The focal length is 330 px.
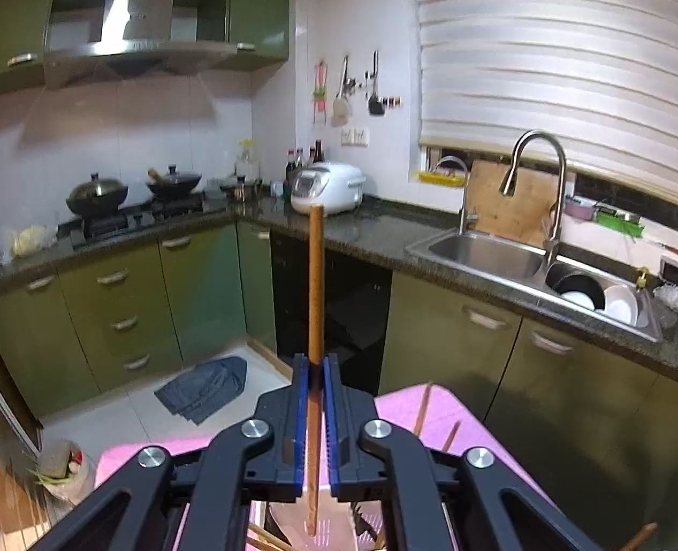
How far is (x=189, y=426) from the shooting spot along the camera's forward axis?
1217 mm

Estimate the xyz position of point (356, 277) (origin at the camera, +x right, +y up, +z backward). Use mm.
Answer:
(57, -6, -1070)

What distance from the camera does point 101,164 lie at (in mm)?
1367

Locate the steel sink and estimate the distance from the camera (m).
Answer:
(484, 257), 0.965 m

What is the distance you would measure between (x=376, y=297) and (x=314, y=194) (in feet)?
1.75

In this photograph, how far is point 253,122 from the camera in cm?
198.3

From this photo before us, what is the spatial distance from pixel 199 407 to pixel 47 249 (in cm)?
100.8

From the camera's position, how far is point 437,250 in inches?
39.69

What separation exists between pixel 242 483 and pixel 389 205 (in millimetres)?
1584

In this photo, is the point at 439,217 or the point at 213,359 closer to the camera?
the point at 439,217

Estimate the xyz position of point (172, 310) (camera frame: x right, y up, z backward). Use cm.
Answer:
(-77.5, -15.8, -139.0)

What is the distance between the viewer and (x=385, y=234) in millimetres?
1151

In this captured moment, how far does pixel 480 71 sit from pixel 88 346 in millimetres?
2068

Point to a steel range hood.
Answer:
(133, 22)

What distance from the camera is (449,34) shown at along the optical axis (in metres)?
1.14

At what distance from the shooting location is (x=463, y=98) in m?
1.22

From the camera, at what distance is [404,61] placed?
4.204 feet

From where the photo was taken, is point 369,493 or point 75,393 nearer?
point 369,493

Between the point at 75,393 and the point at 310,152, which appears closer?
the point at 75,393
